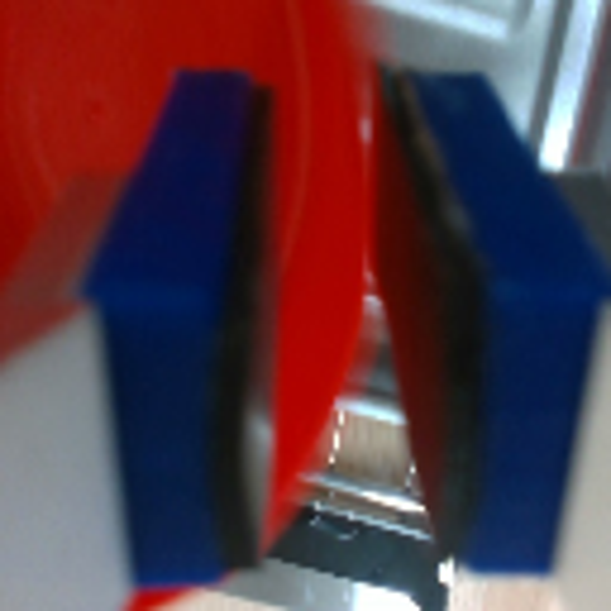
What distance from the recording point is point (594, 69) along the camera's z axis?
228 mm

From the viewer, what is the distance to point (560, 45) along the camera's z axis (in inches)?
8.89

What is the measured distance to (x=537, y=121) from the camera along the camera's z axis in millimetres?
231

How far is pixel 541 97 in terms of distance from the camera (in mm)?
231

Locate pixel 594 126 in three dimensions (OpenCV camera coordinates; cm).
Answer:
(11.3, -5.2, 23.4)

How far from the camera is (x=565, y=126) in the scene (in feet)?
0.764

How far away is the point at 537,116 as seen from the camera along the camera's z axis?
23.0 cm

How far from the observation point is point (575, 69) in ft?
0.748

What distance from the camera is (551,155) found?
0.237m

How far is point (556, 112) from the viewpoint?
0.231 m
